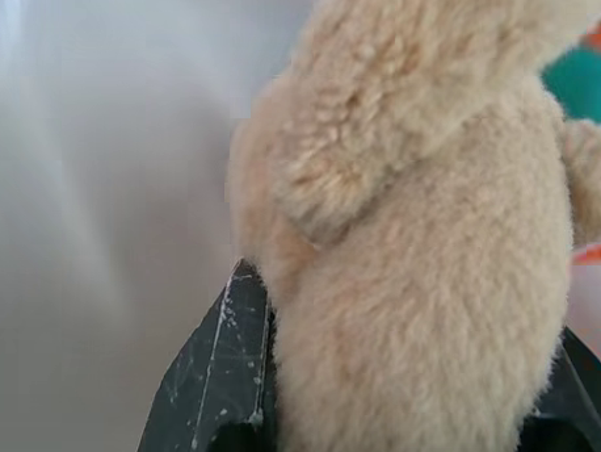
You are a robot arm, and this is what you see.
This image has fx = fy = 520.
At which pixel can you see the plush toy, and how far away, in mm?

(419, 264), 59 millimeters

